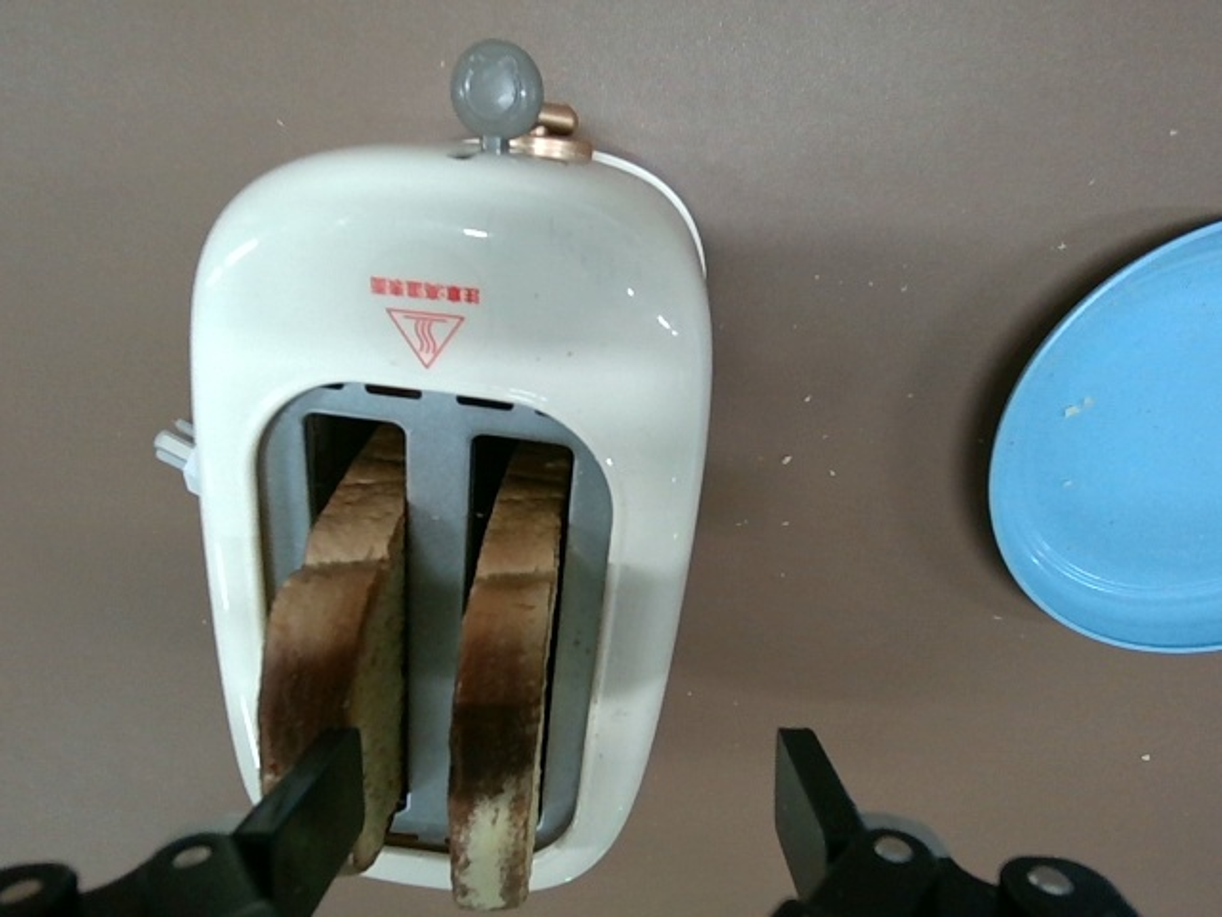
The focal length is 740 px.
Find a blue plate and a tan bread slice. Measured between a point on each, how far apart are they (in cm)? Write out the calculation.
Blue plate: pixel (1104, 476), depth ≈ 32.8 cm
Tan bread slice: pixel (510, 602), depth ≈ 16.1 cm
Offset across the image ≈ 24.2 cm
Depth offset = 32.8 − 16.1 = 16.7 cm
Distance = √(offset across the image² + depth offset²) = √(24.2² + 16.7²) = 29.4 cm
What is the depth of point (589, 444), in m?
0.173
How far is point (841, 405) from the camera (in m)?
0.332
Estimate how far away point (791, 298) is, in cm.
31.5
